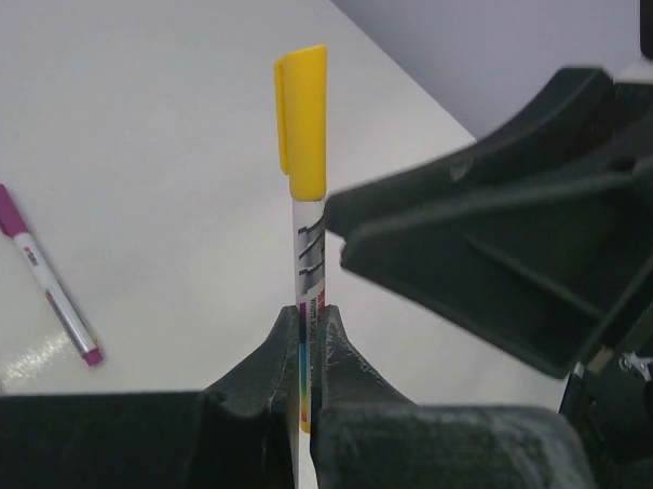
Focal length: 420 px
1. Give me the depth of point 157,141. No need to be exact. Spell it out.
Fourteen inches.
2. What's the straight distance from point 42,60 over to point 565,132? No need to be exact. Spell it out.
Sixteen inches.
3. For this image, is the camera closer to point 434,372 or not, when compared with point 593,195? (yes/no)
No.
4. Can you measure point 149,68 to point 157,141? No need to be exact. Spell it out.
Four inches.
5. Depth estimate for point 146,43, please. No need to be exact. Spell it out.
Sixteen inches.
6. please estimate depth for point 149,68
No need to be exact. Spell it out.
Sixteen inches.
